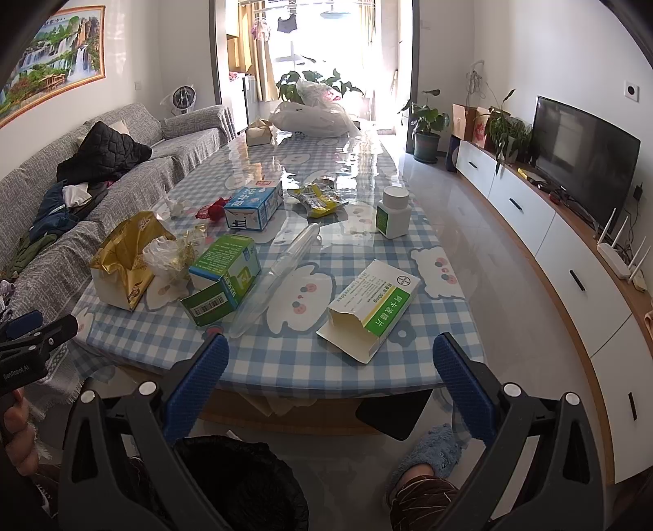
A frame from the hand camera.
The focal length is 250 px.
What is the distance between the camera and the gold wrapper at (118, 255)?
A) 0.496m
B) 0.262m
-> B
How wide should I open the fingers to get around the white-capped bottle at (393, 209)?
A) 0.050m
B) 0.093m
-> A
